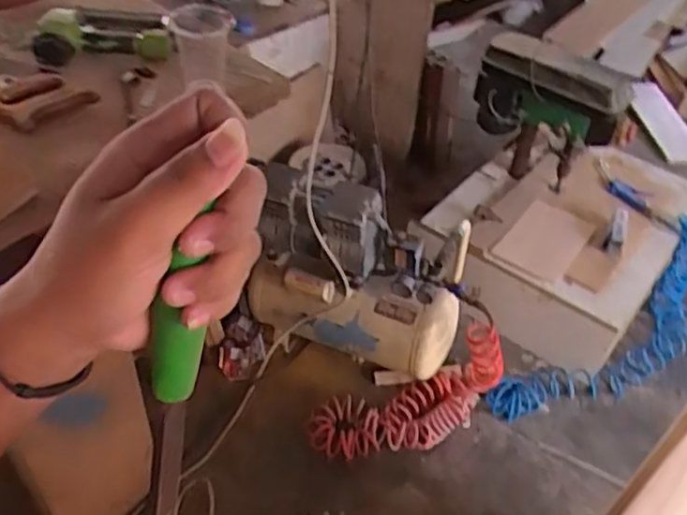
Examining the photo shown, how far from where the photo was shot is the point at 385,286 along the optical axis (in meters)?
1.536

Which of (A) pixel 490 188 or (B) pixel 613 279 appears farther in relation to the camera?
(A) pixel 490 188

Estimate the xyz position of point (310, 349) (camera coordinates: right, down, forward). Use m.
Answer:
(-0.083, 0.234, 1.695)

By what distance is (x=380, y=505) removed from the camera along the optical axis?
146.5cm

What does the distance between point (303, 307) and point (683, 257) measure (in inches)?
44.66

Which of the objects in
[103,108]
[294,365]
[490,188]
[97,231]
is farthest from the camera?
[490,188]

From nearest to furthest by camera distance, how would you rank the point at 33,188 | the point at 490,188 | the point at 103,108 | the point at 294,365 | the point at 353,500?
the point at 33,188 → the point at 103,108 → the point at 353,500 → the point at 294,365 → the point at 490,188

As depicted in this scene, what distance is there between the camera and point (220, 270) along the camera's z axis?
0.887 feet

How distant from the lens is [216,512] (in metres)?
1.444

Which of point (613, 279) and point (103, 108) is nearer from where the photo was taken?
point (103, 108)

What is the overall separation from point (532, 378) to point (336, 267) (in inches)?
22.72

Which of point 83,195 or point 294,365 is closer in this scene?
point 83,195

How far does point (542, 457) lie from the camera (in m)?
1.578

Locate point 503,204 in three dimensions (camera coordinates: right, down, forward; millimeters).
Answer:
(488, -161, 2035)

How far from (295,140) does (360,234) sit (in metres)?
0.923

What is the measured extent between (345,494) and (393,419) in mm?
204

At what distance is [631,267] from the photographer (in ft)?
5.657

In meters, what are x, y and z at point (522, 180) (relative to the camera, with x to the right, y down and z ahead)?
(0.535, -0.231, 2.000)

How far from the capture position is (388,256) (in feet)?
4.867

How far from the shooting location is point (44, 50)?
1031 millimetres

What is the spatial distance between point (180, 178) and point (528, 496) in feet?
4.638

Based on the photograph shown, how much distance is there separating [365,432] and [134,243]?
4.471 ft

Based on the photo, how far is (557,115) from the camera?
182.2 cm
